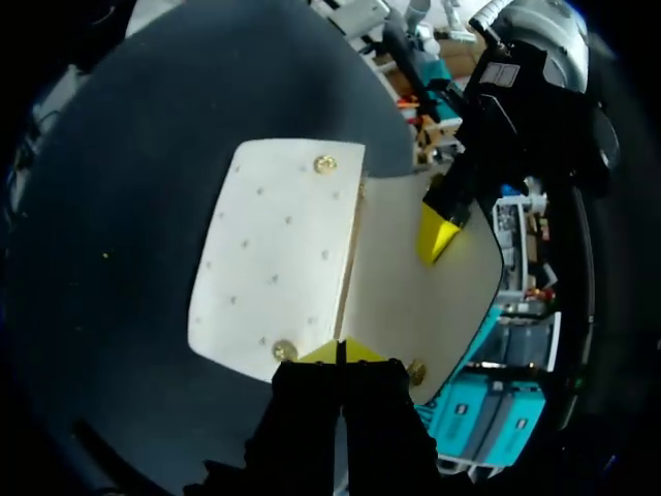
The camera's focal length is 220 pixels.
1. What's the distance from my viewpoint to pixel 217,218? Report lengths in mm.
175 mm
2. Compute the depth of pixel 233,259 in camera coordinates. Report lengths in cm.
16.4 cm
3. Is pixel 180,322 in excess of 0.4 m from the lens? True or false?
false
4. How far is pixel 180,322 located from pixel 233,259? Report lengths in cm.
9.2 cm
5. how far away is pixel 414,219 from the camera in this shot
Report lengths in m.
0.171 m
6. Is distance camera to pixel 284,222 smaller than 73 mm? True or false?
false
